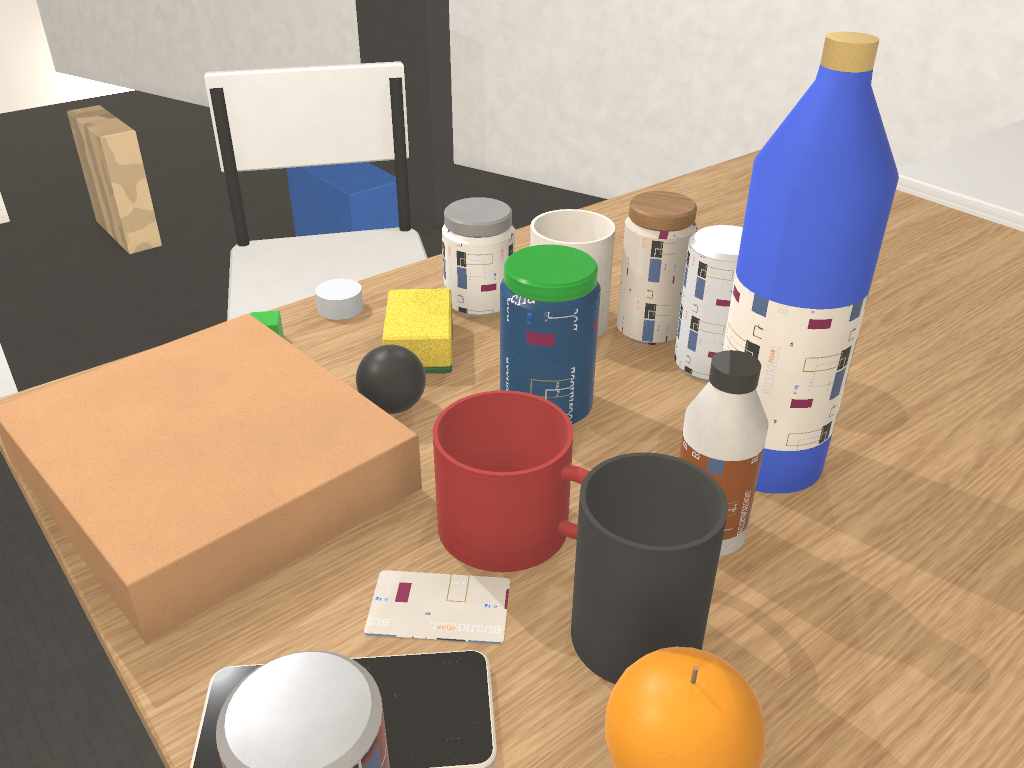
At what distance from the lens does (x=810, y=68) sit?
9.480 ft

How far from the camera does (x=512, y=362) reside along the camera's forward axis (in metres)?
0.69

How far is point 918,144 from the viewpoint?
282.8cm

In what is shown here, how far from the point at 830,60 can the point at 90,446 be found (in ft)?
1.76

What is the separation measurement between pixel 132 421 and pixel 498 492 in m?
0.28

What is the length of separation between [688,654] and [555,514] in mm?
155

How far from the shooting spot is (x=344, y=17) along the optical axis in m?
3.77

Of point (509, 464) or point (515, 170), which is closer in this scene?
point (509, 464)

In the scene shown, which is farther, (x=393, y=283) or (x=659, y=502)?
(x=393, y=283)

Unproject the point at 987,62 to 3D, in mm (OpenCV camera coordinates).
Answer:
(1399, -946, 2623)

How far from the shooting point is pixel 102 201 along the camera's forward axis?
3.12 m

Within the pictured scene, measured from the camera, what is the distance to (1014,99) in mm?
2632

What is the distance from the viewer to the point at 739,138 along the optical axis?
10.247ft

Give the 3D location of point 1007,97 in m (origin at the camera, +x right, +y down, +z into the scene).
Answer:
(1.467, -0.848, 2.638)

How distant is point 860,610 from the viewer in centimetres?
56.4

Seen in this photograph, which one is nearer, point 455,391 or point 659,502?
point 659,502

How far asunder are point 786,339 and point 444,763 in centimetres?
33.6
